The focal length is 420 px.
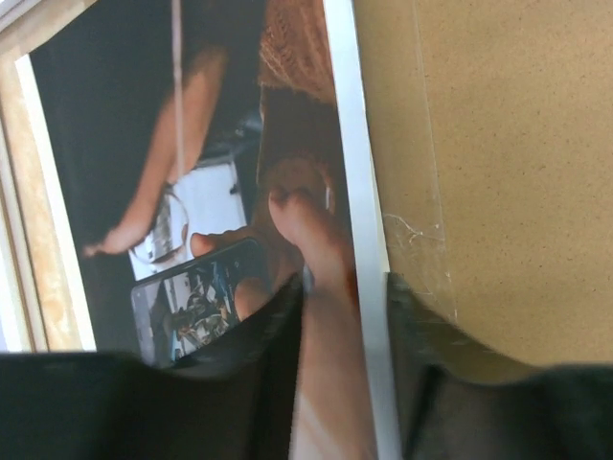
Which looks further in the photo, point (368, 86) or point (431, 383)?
point (368, 86)

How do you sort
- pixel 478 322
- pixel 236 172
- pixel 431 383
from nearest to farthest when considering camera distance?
pixel 431 383 < pixel 478 322 < pixel 236 172

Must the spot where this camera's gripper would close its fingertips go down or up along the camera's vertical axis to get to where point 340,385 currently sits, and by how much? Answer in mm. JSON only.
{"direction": "down", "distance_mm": 57}

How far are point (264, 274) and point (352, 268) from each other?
5.7cm

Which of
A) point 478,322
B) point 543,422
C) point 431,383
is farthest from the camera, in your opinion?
point 478,322

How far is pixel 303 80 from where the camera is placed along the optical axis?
7.55 inches

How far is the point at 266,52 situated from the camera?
202 mm

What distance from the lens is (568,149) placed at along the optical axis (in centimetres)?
13.9

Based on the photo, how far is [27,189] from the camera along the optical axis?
34.0 cm

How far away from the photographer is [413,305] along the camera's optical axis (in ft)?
0.351

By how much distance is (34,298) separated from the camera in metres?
0.362

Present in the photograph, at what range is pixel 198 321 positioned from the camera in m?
0.256

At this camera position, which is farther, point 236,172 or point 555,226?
point 236,172

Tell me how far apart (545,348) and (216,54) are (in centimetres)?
20.8

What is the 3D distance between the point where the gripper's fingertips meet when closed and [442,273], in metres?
0.048

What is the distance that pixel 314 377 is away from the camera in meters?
0.212

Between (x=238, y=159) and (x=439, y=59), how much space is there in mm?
111

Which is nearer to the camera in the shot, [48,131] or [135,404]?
[135,404]

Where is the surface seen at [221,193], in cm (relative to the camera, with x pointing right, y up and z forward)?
(-4.6, 2.0, 23.3)

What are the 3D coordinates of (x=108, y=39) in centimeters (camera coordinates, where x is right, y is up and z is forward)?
(-12.2, 11.8, 26.8)

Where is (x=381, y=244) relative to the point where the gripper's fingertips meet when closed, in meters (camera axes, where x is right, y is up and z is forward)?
(0.018, 0.013, 0.027)

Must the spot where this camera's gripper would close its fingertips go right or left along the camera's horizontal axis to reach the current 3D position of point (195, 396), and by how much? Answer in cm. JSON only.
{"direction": "left", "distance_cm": 2.6}

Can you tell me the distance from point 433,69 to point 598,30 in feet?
0.190

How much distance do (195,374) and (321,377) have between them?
0.153 metres

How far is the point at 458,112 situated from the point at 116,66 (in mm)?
215

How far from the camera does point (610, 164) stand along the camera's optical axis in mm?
132

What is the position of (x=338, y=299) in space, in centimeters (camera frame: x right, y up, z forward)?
(1.6, -3.3, 19.7)
